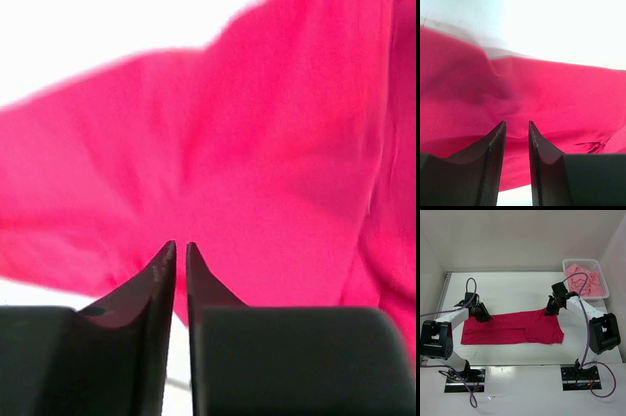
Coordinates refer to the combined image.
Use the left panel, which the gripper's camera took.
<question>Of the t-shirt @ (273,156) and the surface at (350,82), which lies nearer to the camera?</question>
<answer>The surface at (350,82).</answer>
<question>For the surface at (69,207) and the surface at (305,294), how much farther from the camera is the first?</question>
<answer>2.6 inches.</answer>
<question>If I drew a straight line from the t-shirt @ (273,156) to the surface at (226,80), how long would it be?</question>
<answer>1.9 inches.</answer>
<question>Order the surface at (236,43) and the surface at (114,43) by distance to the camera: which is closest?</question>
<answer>The surface at (236,43).</answer>
